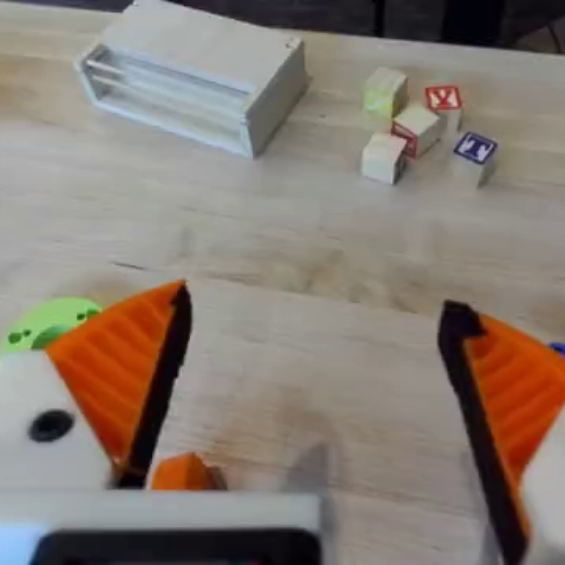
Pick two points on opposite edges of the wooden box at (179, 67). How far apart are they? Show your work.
True size ≈ 19.2 cm
Edges: (98, 43), (293, 103)
Apparent size = sqrt((293 - 98)^2 + (103 - 43)^2) = 204 px
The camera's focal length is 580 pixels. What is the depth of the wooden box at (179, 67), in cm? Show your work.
Depth = focal length * true size / apparent size = 580 * 19.2 / 204 = 54.6 cm
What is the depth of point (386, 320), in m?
0.433
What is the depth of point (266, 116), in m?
0.512
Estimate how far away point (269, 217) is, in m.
0.490
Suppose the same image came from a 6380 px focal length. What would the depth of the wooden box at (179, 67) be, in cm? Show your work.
Depth = focal length * true size / apparent size = 6380 * 19.2 / 204 = 600.5 cm
